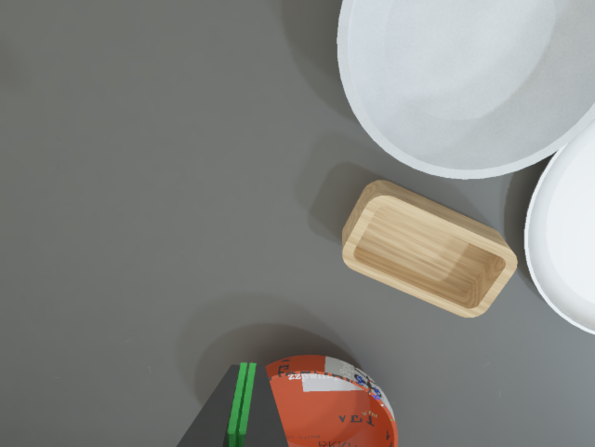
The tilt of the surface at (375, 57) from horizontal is 40°.
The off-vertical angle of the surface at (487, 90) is 90°.
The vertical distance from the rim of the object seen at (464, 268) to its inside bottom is 0.7 in.
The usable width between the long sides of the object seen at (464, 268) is 1.2 in.
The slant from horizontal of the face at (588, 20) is 48°.
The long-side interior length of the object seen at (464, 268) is 2.6 in.
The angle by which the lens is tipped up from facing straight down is 24°.
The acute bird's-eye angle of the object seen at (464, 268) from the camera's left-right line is 24°.
